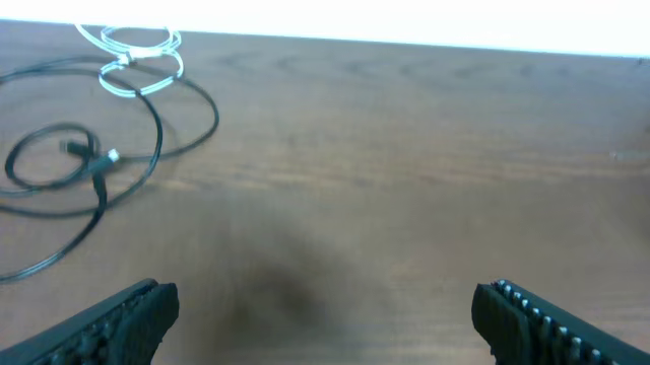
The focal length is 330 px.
Could you estimate how far the spot at pixel 275,199 is from the camera? No need to be exact. Say it as you would aloud.

three hundred thirty-seven millimetres

Please compute the straight-line distance between the spot at pixel 303,119 and the spot at pixel 277,210. No need to be exact. Say it as you would aloud.

one hundred fifty millimetres

farther from camera: the spot at pixel 215,305 or the spot at pixel 303,119?

the spot at pixel 303,119

Give the range difference of the spot at pixel 277,210 relative to the spot at pixel 420,315. No need to be exact. Say it as you would aloud.

fifty-two millimetres

What is the Euclidean distance between the spot at pixel 544,45 and the spot at pixel 275,199? No need to be exact. Say it as you would aloud.

six hundred sixty-three millimetres

Let me check the distance from the spot at pixel 215,305 to the spot at pixel 420,315. No need to be exact. Say it as you would aloud.

one hundred sixty-eight millimetres

From the camera, how far is the spot at pixel 84,17? No need to be exact. Say it as you would aloud.

five hundred thirteen millimetres

Are the camera and the spot at pixel 544,45 less than 300 millimetres apart? (Y/N)

N

